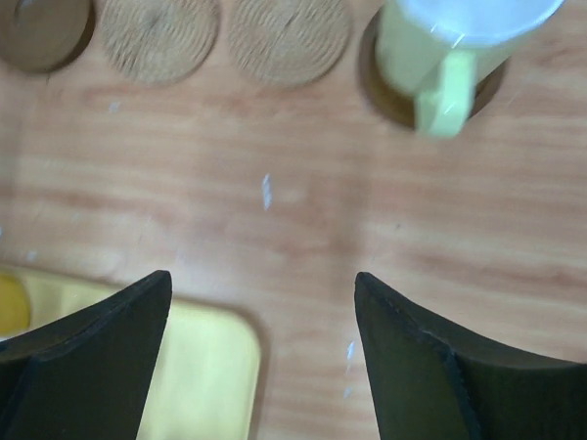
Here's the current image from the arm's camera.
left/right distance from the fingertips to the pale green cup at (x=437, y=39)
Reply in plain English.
That's 84 mm right.
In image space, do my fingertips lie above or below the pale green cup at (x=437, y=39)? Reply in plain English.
In the image, the fingertips are below the pale green cup at (x=437, y=39).
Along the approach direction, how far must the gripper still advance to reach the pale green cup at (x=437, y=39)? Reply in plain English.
Around 110 mm forward.
